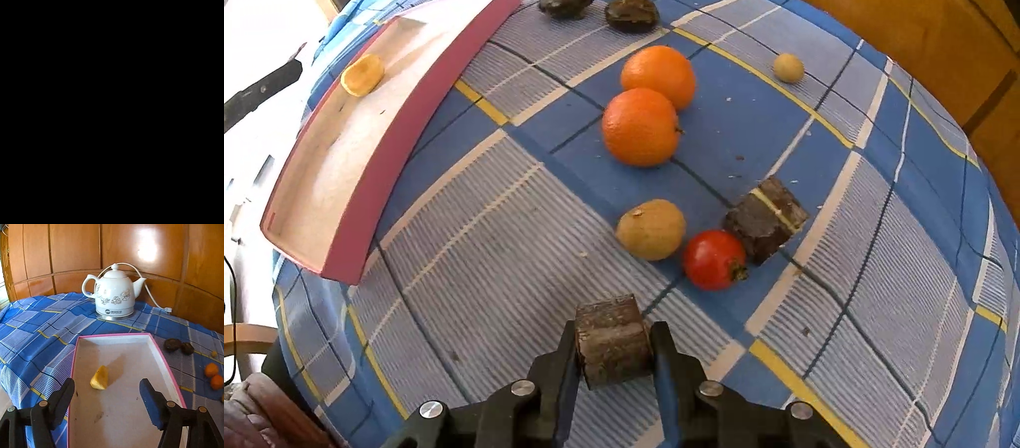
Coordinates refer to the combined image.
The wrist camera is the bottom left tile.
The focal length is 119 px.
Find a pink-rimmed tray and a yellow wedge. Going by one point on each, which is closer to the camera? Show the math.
Pink-rimmed tray: pixel (157, 349), depth ≈ 25.1 cm
Yellow wedge: pixel (99, 378), depth ≈ 19.3 cm
Depths: 19.3 < 25.1
Answer: yellow wedge
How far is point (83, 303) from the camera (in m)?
0.507
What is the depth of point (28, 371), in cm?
22.0
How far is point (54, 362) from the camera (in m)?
0.260
